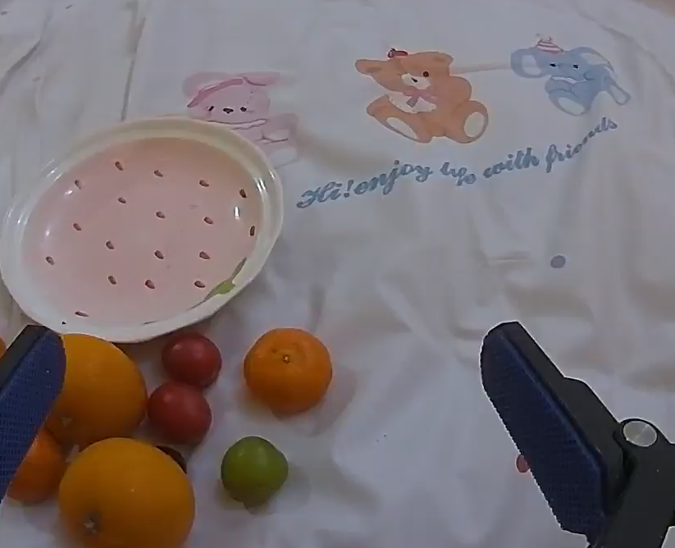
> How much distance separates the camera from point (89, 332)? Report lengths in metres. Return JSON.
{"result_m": 0.258}
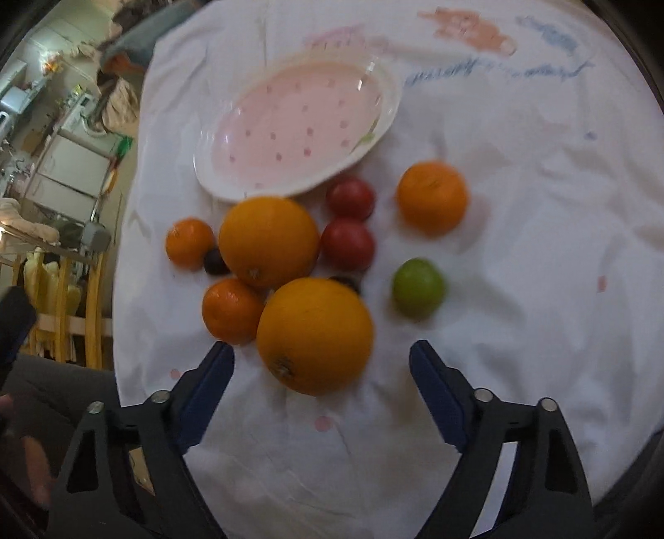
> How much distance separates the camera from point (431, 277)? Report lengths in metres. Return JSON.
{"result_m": 0.118}
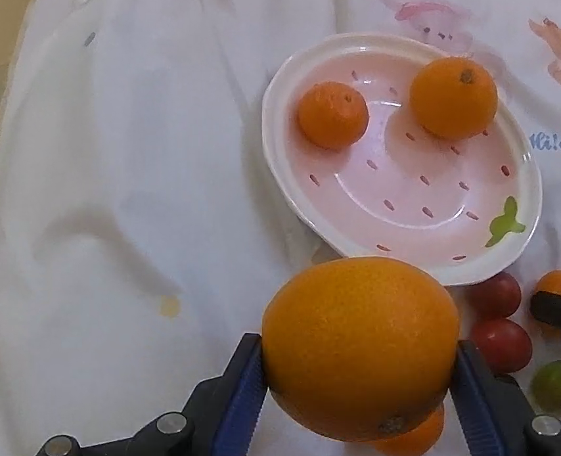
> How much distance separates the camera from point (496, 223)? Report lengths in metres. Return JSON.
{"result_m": 0.241}
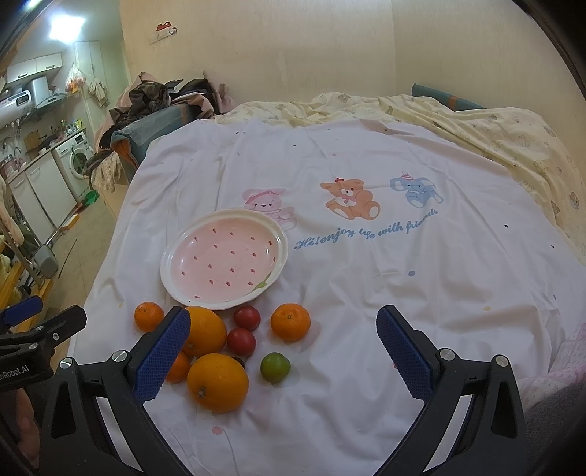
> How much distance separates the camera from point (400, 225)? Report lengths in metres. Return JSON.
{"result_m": 0.353}
